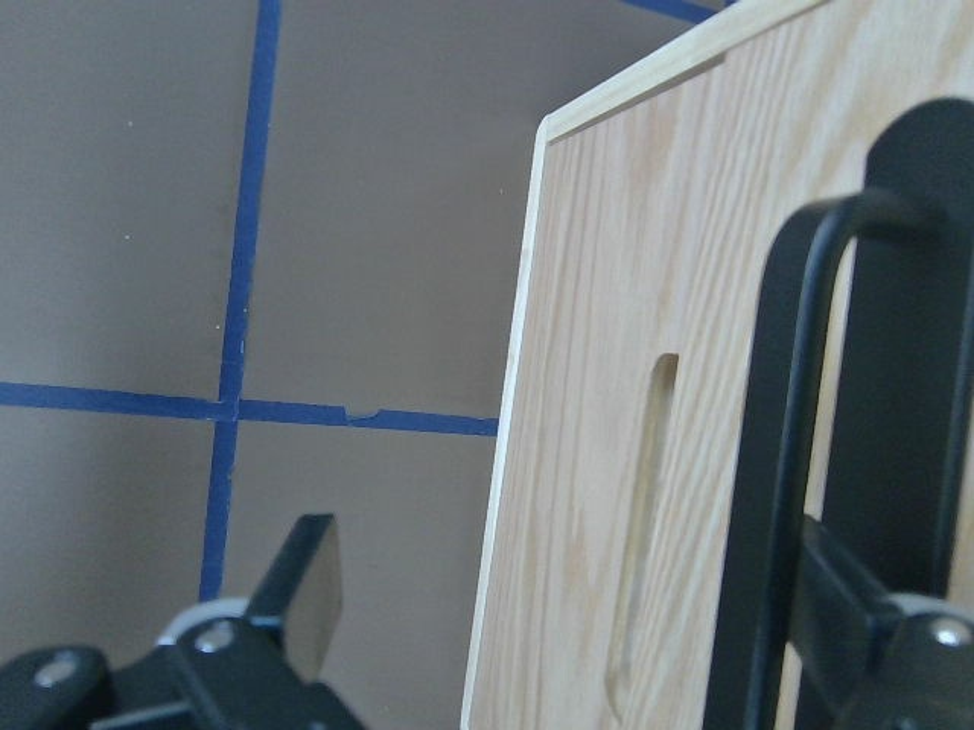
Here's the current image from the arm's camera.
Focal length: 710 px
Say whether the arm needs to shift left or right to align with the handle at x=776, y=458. right
